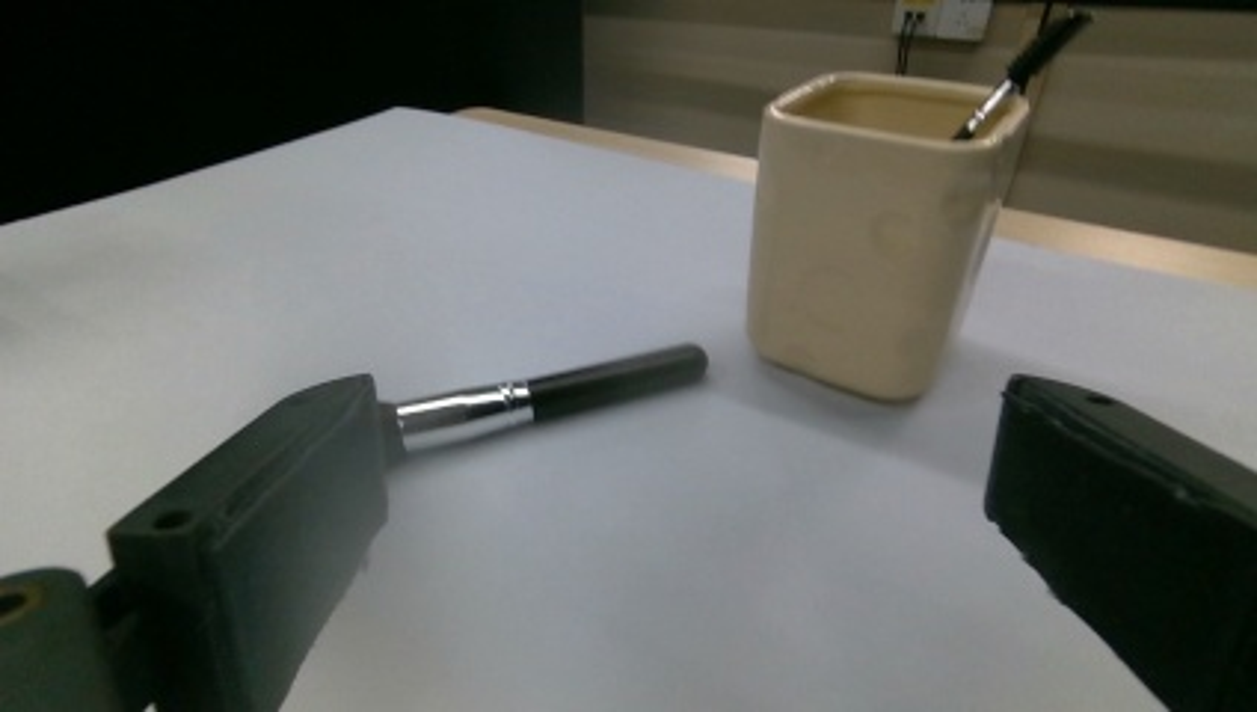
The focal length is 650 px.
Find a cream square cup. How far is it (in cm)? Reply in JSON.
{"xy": [879, 194], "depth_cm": 21.5}
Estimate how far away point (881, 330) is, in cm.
24.0
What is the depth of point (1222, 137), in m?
1.128
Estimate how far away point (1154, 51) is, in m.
1.122
